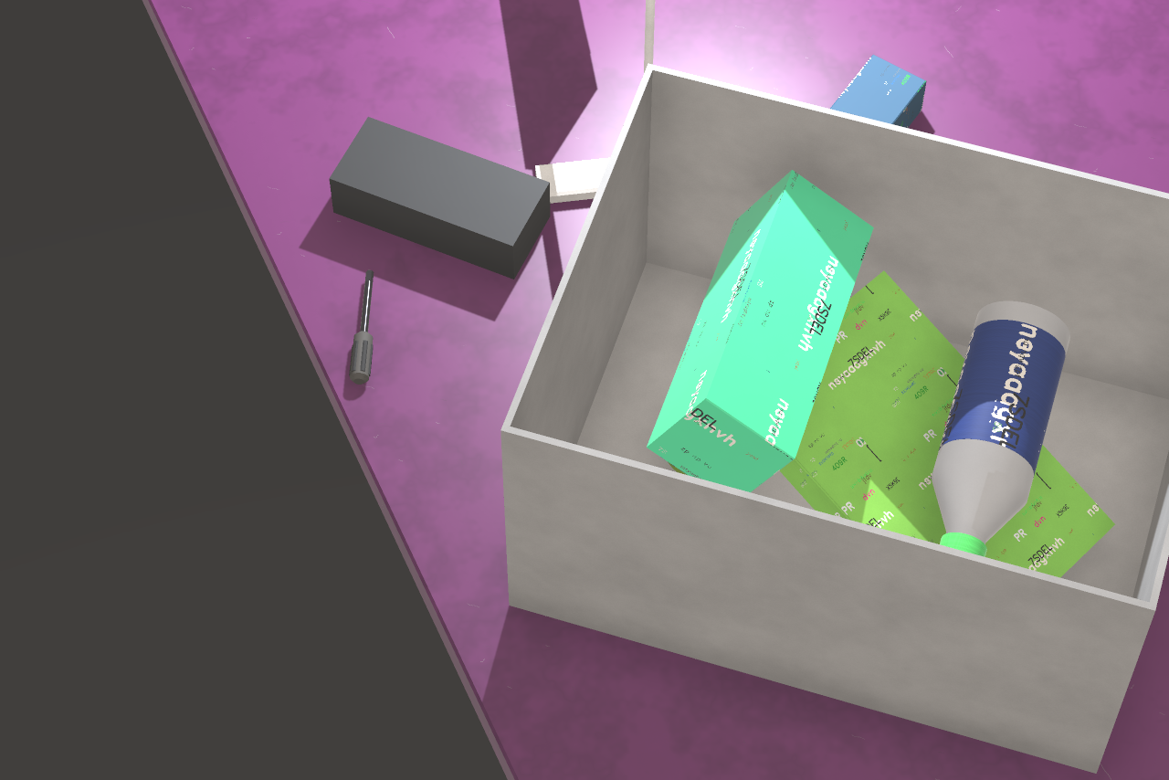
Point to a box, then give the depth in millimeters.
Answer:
[763, 338], 1731 millimeters

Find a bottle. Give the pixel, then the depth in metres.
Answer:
(997, 421), 1.778 metres

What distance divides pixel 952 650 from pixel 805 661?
4.40 inches

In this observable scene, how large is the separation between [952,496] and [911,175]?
217mm

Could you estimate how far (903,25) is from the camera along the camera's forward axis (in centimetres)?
212.5

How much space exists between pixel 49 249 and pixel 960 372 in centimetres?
130.4

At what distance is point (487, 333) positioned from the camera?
1.969 m

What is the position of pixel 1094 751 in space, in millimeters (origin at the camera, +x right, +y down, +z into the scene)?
(325, 230, 1758)

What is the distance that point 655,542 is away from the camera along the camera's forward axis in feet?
5.635

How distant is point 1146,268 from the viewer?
182.3cm

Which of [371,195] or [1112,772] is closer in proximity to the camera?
[1112,772]

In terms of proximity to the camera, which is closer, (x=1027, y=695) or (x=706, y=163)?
(x=1027, y=695)

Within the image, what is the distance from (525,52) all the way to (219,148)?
24.5cm

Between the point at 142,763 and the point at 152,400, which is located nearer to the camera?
the point at 142,763

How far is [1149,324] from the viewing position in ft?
6.143

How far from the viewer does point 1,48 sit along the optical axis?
3.025 meters

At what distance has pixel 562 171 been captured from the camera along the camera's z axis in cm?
203.3

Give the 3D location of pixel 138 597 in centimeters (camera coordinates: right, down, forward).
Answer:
(-42.8, 19.9, 265.3)

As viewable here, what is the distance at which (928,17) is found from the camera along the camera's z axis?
6.985ft
